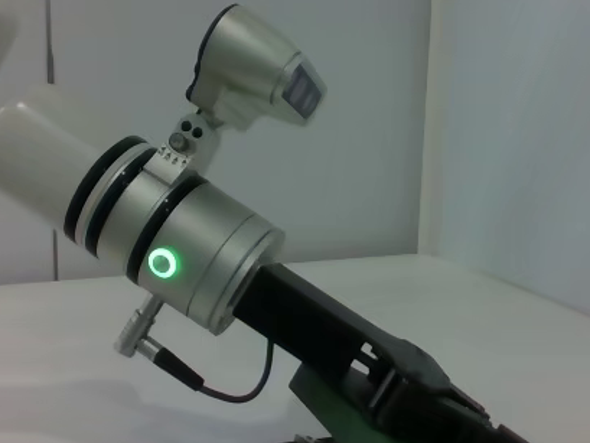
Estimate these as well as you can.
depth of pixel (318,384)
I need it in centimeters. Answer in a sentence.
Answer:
Looking through the camera, pixel (318,384) is about 42.4 cm away.
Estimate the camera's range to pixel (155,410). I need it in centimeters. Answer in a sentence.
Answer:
The photo places pixel (155,410) at a depth of 53.1 cm.
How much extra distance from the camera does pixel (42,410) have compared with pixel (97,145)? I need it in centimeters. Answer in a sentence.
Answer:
The extra depth of pixel (42,410) over pixel (97,145) is 13.4 cm.
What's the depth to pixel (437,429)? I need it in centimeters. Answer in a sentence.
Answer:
From the lens, pixel (437,429) is about 37.9 cm away.
